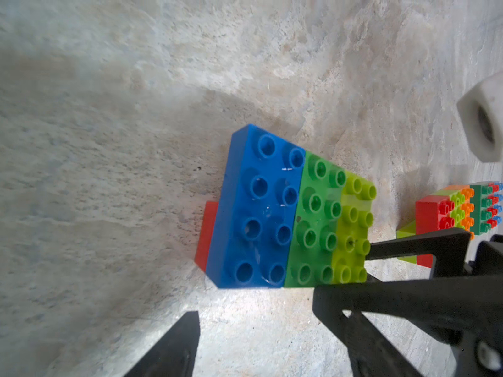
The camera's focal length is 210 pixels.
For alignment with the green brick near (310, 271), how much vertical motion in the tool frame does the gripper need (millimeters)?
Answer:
up by 9
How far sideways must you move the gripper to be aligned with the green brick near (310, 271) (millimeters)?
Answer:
right by 18
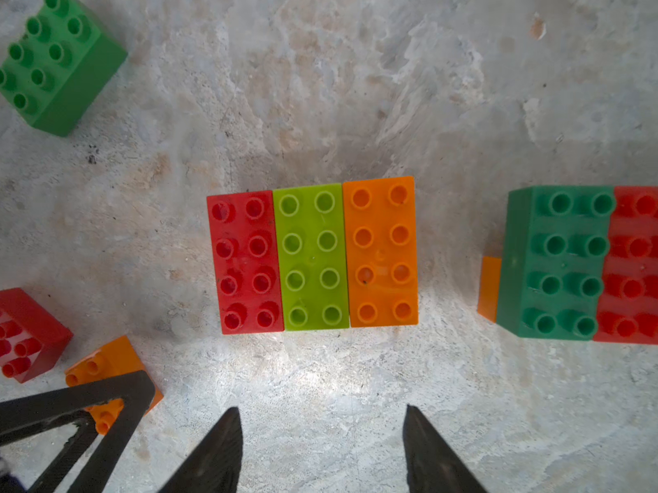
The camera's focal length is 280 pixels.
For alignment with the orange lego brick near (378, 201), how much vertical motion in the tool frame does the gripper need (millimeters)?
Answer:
up by 54
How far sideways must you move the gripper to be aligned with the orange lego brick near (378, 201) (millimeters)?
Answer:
right by 25
